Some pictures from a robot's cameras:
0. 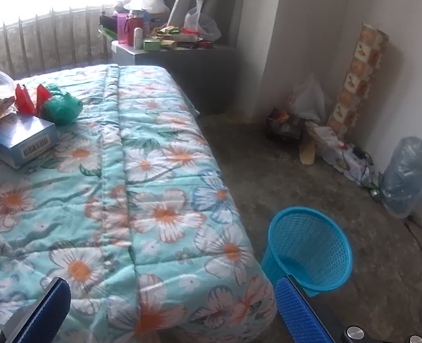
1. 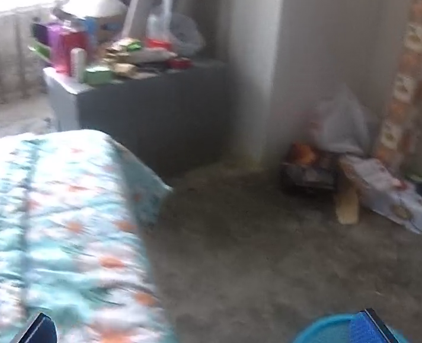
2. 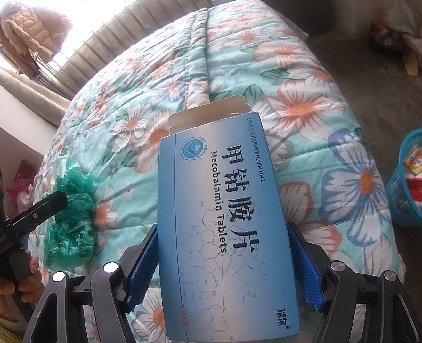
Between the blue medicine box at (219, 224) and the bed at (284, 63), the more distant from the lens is the bed.
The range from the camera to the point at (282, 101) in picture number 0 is 1.452 m.
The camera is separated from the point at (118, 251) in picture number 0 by 0.199 m.
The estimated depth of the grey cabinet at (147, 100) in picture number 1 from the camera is 1.116 m.
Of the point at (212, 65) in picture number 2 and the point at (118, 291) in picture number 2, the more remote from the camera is the point at (212, 65) in picture number 2.
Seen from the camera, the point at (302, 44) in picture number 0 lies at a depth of 1.261 m.
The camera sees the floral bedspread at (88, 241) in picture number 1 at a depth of 0.355 m.
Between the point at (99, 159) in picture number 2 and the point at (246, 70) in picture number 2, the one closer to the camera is the point at (246, 70) in picture number 2.
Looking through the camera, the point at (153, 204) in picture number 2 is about 0.152 m away.
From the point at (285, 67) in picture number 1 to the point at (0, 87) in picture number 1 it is 1.749 m.
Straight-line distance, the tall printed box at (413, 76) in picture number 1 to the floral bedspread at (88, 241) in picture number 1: 1.229 m.
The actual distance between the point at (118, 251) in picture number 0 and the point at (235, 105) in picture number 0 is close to 1.421 m.
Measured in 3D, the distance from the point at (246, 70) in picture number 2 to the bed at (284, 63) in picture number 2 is 0.040 m.
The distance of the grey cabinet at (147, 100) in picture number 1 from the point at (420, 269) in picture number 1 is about 1.018 m.
